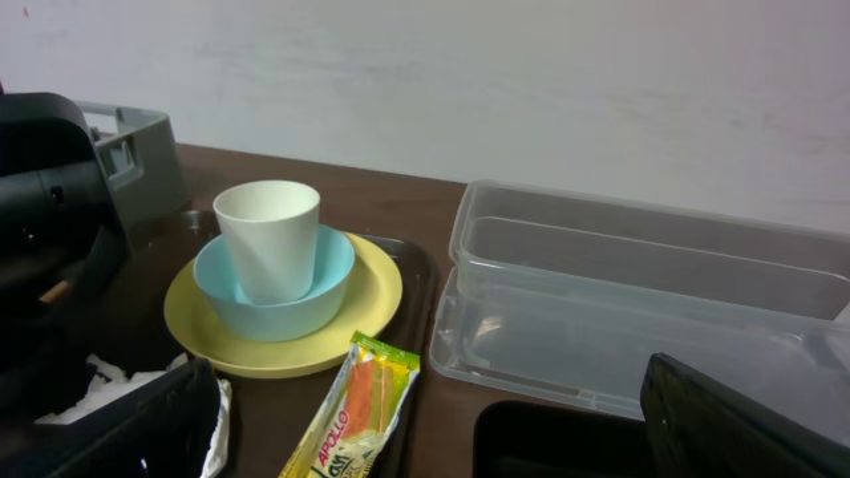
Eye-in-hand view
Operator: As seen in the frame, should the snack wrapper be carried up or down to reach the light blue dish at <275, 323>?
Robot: up
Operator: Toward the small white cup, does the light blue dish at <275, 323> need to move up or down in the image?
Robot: up
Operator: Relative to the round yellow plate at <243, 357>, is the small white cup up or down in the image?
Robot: up
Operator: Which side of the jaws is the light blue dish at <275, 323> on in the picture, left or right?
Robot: left
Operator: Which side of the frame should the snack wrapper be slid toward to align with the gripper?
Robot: right
